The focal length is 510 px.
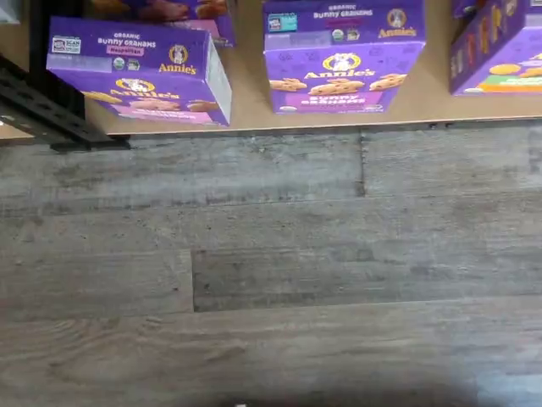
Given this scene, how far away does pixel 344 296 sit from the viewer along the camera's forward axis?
68.0cm

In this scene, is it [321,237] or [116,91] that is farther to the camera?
[321,237]

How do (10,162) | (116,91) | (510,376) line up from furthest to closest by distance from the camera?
(10,162), (510,376), (116,91)

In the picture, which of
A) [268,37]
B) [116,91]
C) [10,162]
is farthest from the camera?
[10,162]

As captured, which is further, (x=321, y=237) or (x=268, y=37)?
(x=321, y=237)

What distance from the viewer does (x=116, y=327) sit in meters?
0.690

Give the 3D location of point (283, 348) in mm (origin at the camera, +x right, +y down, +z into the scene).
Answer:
(7, 179, 677)

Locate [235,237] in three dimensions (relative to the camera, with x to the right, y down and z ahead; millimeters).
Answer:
(-59, 34, 694)

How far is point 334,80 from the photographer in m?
0.511

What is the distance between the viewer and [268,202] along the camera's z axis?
697 mm

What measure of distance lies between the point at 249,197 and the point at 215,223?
58 millimetres

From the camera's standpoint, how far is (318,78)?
504 millimetres

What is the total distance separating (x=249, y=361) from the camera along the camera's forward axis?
67.7 centimetres

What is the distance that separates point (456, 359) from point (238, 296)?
296mm

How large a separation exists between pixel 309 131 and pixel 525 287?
1.155ft

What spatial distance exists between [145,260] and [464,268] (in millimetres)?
428

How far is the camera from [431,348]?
2.194 ft

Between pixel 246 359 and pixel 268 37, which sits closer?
pixel 268 37

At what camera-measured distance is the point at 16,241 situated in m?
0.705

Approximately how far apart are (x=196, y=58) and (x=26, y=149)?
400mm

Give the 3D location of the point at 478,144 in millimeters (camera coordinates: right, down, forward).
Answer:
(271, -92, 696)

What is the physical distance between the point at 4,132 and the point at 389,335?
55.8 cm

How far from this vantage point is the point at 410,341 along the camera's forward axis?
671mm
